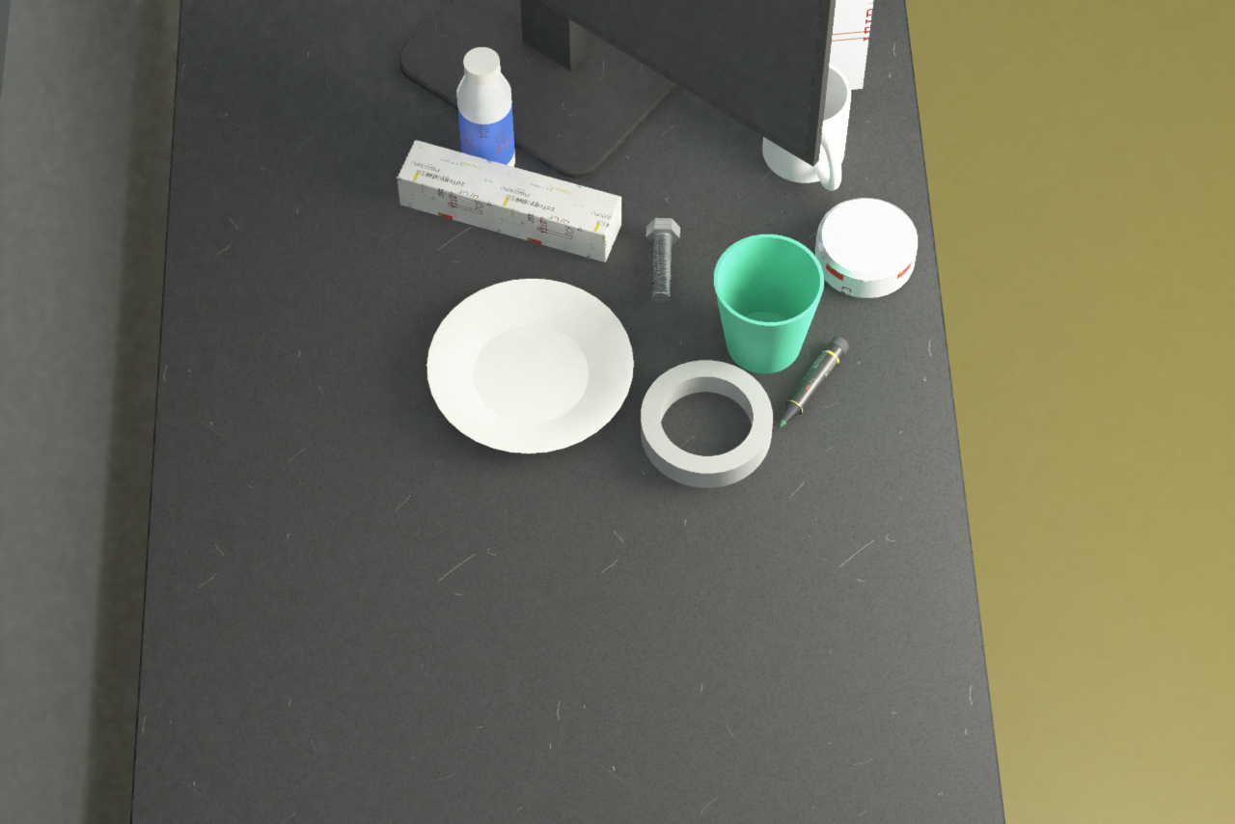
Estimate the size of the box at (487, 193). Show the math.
Real size: about 19.4 cm
Opposite edges: (400, 170), (618, 230)
Size in pixels = sqrt((618 - 400)^2 + (230 - 170)^2) = 226 px
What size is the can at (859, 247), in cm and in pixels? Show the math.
Real size: about 8.5 cm
Opposite edges: (815, 247), (917, 247)
Size in pixels = 917 - 815 = 102 px
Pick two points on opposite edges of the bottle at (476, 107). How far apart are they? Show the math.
Real size: about 4.5 cm
Opposite edges: (458, 109), (511, 106)
Size in pixels = sqrt((511 - 458)^2 + (109 - 106)^2) = 53 px
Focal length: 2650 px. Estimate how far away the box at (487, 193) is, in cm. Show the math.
Distance = focal length * real size / size in pixels = 2650 * 19.4 / 226 = 227.5 cm
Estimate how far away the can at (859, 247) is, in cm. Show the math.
Distance = focal length * real size / size in pixels = 2650 * 8.5 / 102 = 220.8 cm
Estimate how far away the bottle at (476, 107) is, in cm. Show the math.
Distance = focal length * real size / size in pixels = 2650 * 4.5 / 53 = 225.0 cm
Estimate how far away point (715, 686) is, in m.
2.053
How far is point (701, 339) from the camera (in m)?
2.219
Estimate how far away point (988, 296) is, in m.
3.129
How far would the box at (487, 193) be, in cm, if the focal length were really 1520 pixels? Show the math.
Distance = focal length * real size / size in pixels = 1520 * 19.4 / 226 = 130.5 cm
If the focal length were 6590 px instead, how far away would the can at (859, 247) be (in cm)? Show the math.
Distance = focal length * real size / size in pixels = 6590 * 8.5 / 102 = 549.2 cm
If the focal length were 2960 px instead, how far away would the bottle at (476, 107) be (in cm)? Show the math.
Distance = focal length * real size / size in pixels = 2960 * 4.5 / 53 = 251.3 cm
